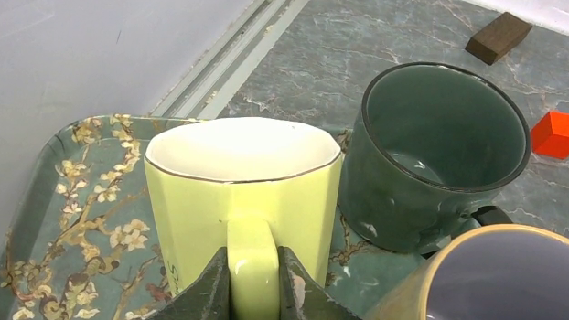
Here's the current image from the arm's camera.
in this photo, which way does the dark green mug at (439, 138) have to slide to end up at the cream mug at (245, 201): right or left?
Options: left | right
left
Which horizontal direction does the flowered tray at (79, 272) take toward the dark green mug at (439, 138) in this image, right or left?
Options: right | left
right
If someone slid the flowered tray at (79, 272) over to the dark green mug at (439, 138), would it travel up or down in the frame?
Options: down | up
up
To be placed on the dark green mug at (439, 138), does the cream mug at (245, 201) have to go down or up in the frame?
Options: up | down
up
If someone dragged the cream mug at (245, 201) to the flowered tray at (79, 272), would that drag bring the object closer to the camera or farther from it?
Options: closer | farther
farther
is the dark green mug at (439, 138) too wide for a gripper opening of 17 cm?
Options: No | Yes
No
which direction in depth does the dark green mug at (439, 138) travel to get to the cream mug at (245, 201): farther from the camera or closer to it?
Options: closer | farther
closer
